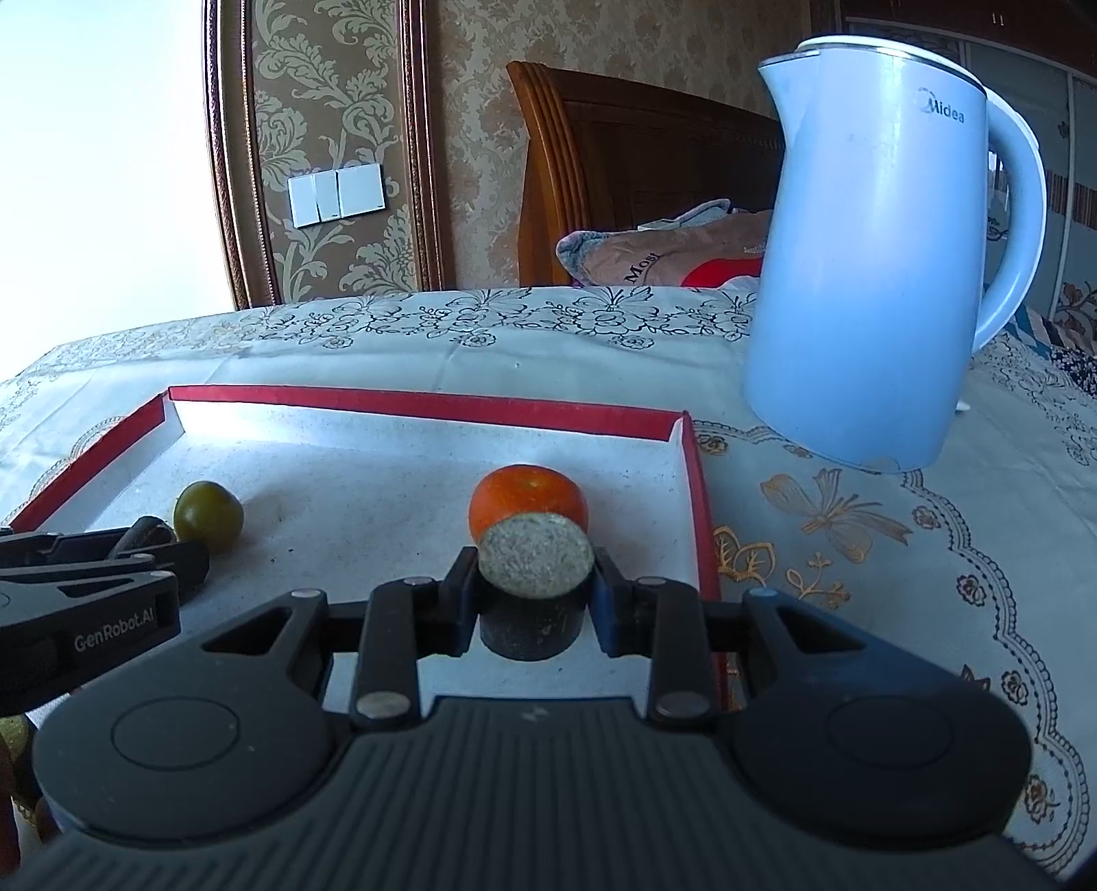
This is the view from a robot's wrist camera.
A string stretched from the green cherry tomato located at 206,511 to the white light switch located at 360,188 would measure 78 centimeters.
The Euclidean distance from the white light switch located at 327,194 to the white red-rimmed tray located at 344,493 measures 73 centimeters.
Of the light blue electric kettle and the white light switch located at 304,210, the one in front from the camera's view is the light blue electric kettle.
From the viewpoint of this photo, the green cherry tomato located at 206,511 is 18 centimeters away.
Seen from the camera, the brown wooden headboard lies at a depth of 105 centimeters.
